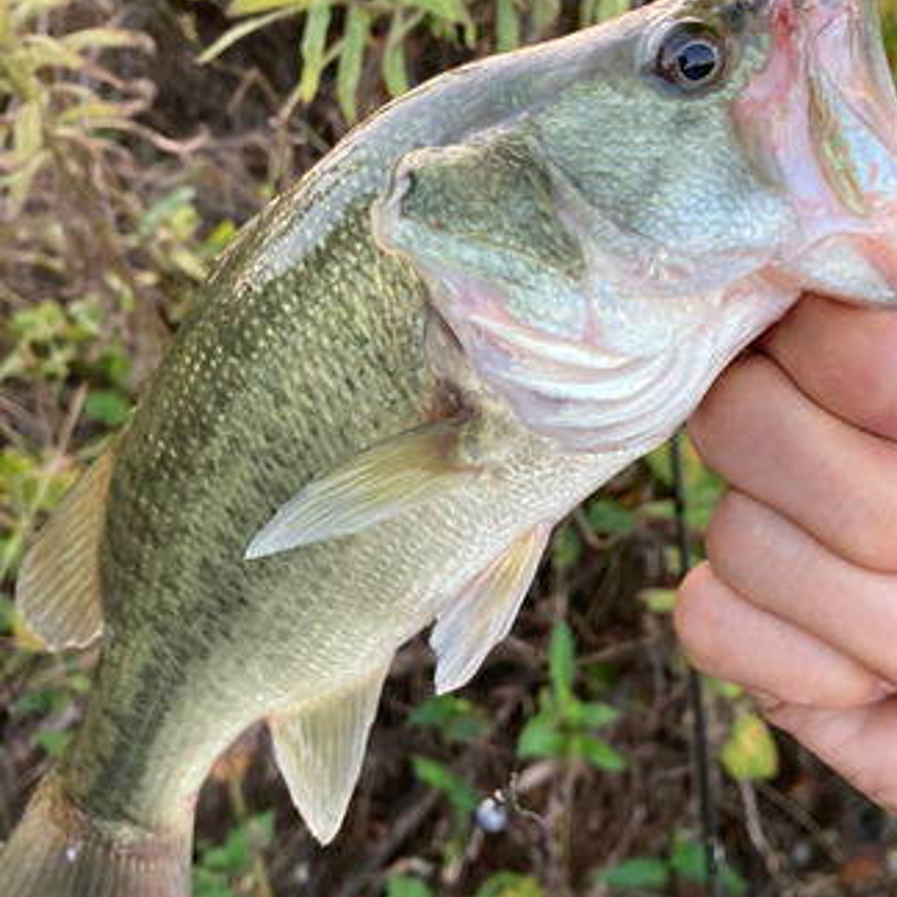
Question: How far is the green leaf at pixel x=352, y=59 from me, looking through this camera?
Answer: Roughly 26.3 centimetres.

